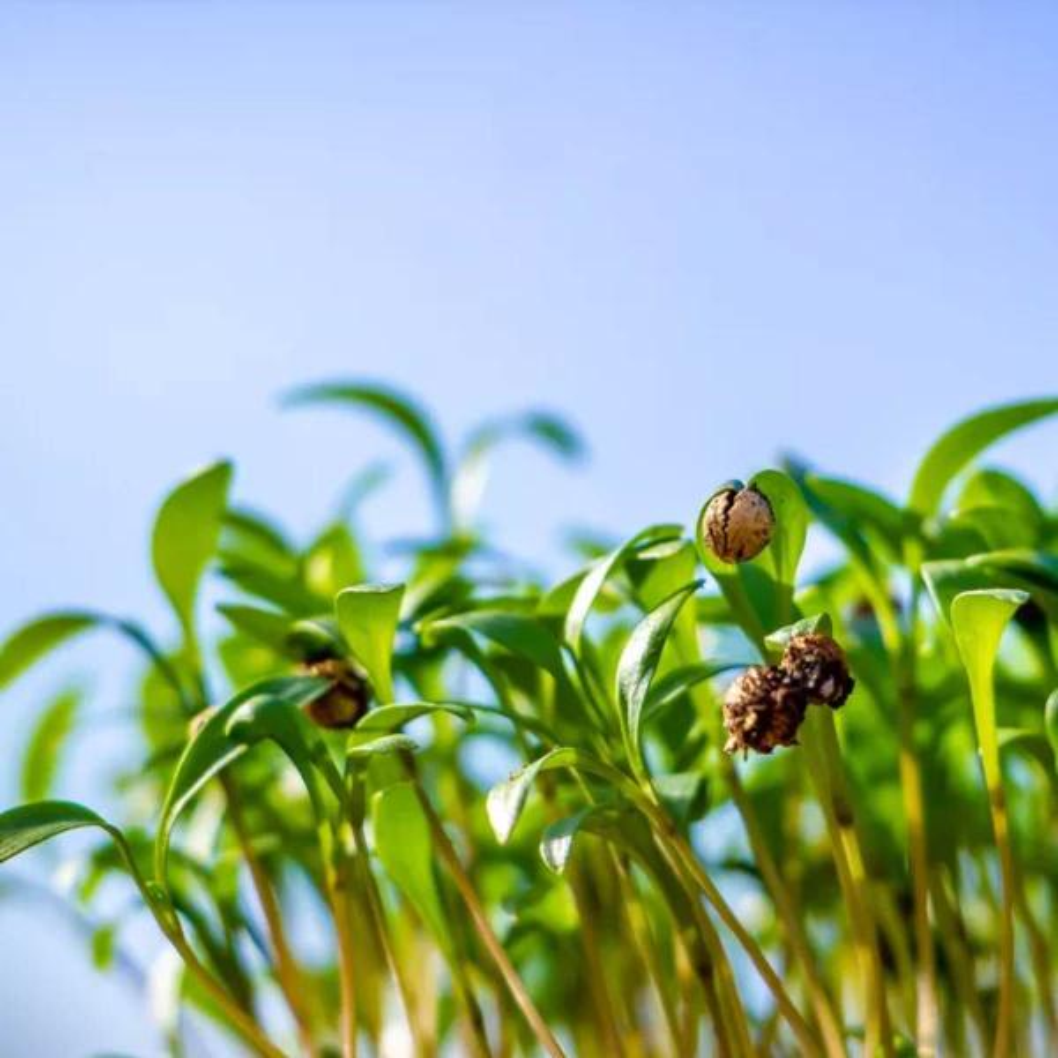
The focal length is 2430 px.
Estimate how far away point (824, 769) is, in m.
0.115
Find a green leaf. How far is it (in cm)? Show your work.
Position in the image: (217, 753)
Edges: (156, 875), (293, 676)
Size in pixels = √((293 − 156)² + (875 − 676)²) = 242 px
Actual size ≈ 1.1 cm
Depth = focal length × actual size ÷ size in pixels = 2430 × 1.1 ÷ 242 = 11.0 cm
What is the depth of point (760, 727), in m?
0.106
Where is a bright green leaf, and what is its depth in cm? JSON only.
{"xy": [983, 658], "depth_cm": 11.2}
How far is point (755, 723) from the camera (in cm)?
10.6
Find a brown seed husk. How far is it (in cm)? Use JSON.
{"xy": [762, 711], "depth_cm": 10.6}
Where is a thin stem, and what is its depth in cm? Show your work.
Position in the image: (274, 923)
Edges: (224, 774), (312, 1053)
Size in pixels = √((312 − 224)² + (1053 − 774)²) = 293 px
Actual size ≈ 1.6 cm
Depth = focal length × actual size ÷ size in pixels = 2430 × 1.6 ÷ 293 = 13.3 cm
